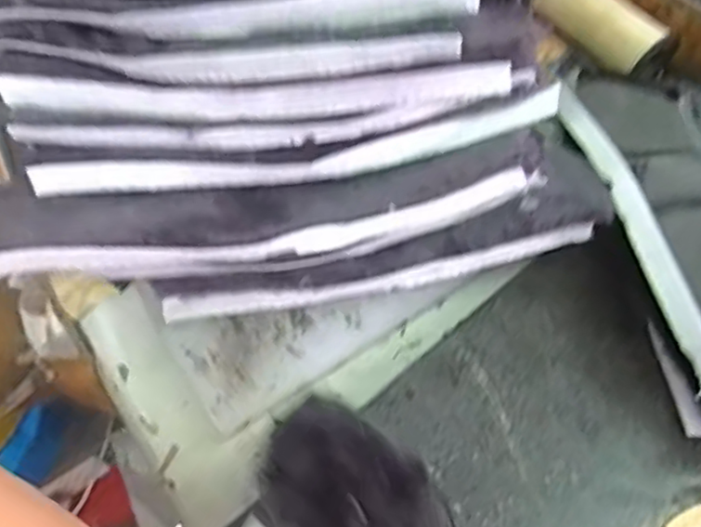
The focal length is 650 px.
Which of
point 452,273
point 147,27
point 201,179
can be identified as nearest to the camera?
point 147,27

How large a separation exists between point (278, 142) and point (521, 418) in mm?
220

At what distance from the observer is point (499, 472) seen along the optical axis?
0.38 meters

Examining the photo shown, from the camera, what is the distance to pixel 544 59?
0.57 m

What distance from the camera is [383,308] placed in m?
0.42

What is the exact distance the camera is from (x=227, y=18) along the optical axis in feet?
1.03

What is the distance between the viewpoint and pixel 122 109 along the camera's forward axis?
371 millimetres

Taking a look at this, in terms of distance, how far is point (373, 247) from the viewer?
398 mm

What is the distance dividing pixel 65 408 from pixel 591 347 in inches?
27.01

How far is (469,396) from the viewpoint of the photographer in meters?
0.40

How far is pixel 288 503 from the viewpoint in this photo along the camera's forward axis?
0.28 meters

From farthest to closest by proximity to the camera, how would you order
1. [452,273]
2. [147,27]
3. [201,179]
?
[452,273], [201,179], [147,27]

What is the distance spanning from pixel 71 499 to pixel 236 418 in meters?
0.65

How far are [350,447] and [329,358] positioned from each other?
4.15 inches

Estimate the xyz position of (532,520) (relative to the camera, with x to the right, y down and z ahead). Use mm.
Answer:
(102, 144, 363)

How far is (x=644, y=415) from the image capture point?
0.39 m

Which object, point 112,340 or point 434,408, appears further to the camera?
point 112,340

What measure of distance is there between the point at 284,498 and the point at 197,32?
0.23 m

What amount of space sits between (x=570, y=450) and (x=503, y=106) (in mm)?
210

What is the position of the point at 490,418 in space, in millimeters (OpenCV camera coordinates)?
(86, 95, 394)

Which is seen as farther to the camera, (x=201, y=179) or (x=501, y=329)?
(x=501, y=329)

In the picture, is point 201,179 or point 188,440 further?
point 188,440

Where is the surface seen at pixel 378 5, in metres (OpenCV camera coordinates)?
(0.013, -0.117, 0.289)
